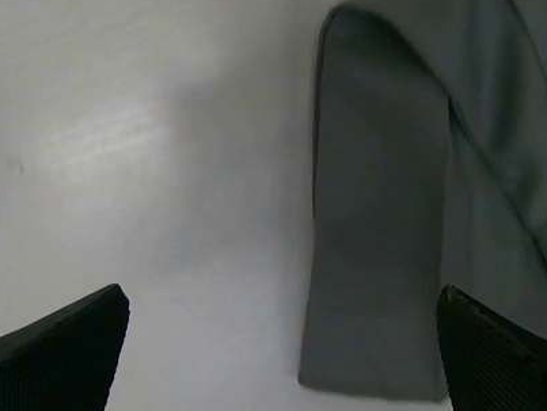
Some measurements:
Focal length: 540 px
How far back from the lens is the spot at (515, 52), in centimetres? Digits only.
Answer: 21.3
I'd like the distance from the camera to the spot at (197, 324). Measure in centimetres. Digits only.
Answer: 26.6
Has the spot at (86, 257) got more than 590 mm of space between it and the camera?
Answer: No.
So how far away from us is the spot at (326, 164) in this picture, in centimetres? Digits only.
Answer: 23.5
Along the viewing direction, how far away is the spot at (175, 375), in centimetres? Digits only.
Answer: 27.4
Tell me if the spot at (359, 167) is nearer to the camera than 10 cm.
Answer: No.
